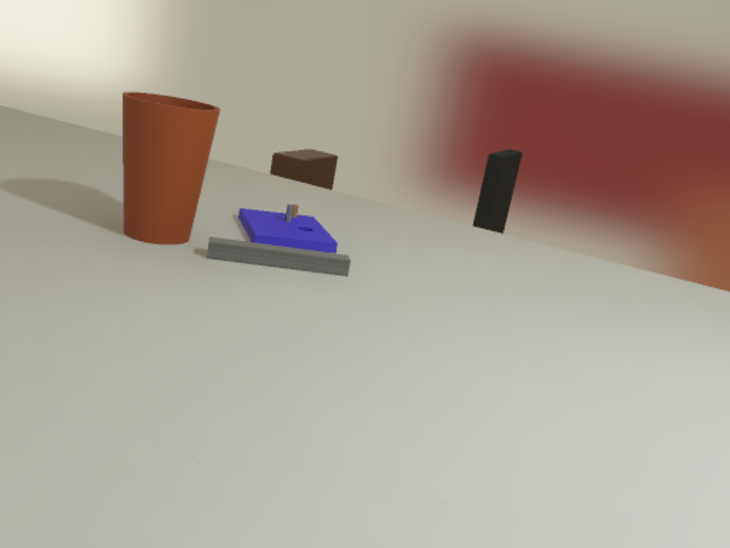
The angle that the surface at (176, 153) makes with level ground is 84°.
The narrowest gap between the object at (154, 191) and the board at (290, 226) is 2 inches.
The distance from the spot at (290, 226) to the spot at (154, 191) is 5 inches.
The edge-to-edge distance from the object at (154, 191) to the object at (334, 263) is 1 inch.
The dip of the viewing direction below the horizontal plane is 16°.
